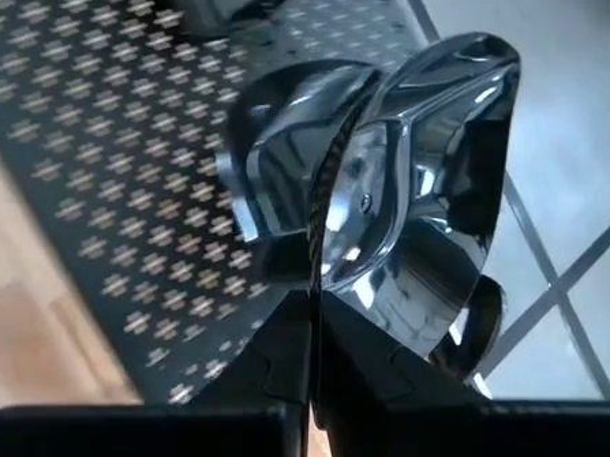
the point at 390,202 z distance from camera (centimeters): 11.5
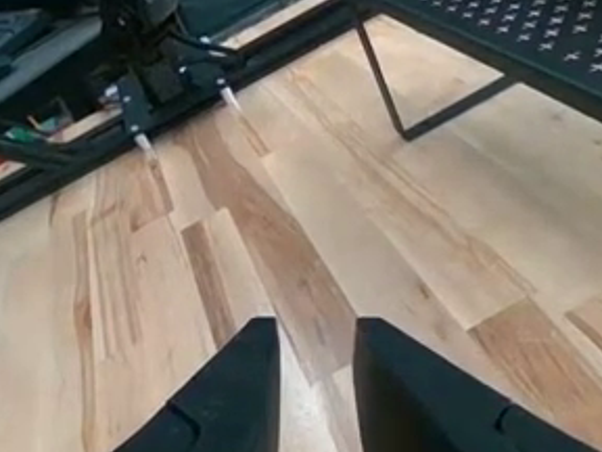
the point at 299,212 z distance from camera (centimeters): 51.6
